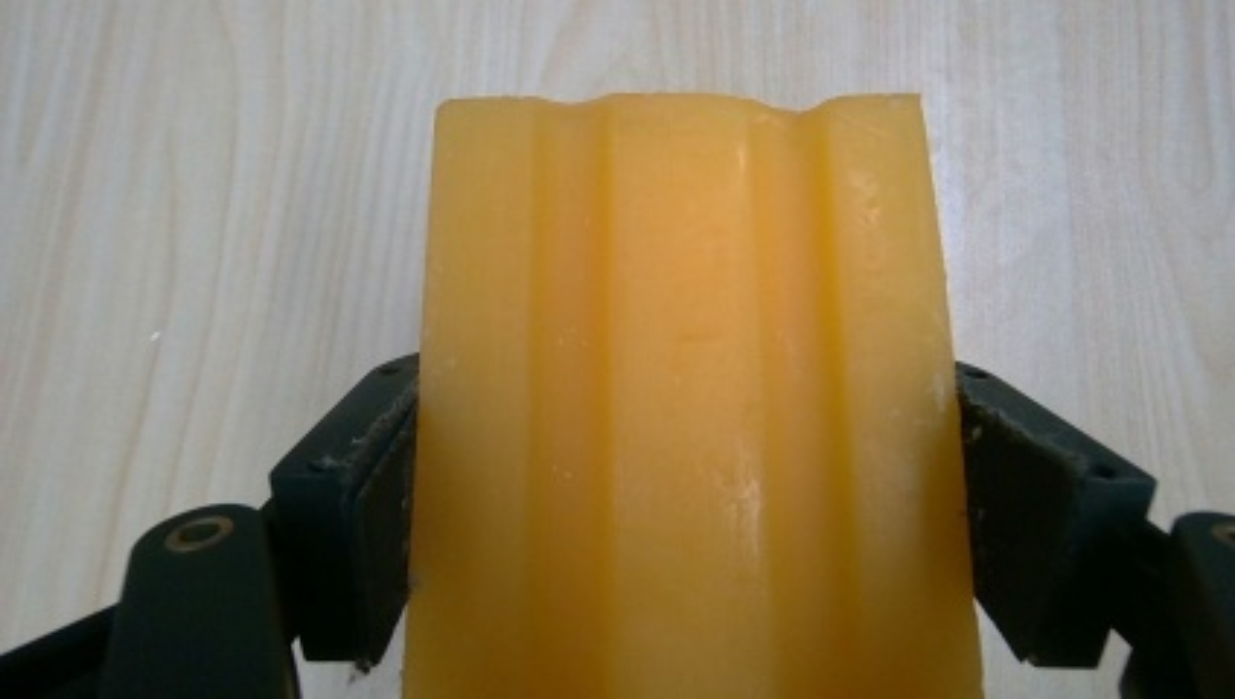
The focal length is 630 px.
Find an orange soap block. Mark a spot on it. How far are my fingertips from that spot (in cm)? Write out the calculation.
Where the fingertips would meet: at (671, 391), depth: about 11.4 cm
Orange soap block: at (688, 516), depth: about 7.3 cm
Ahead = object depth - fingertip depth = 7.3 - 11.4 = -4.1 cm
Right of the fingertips: about -0.1 cm
Down from the fingertips: about 1.2 cm
Total distance = sqrt(ahead^2 + right^2 + down^2) = sqrt((-4.1)^2 + (-0.1)^2 + 1.2^2) = 4.3 cm
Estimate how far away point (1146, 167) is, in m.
0.18
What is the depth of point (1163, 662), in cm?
6.1
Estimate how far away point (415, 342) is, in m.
0.18
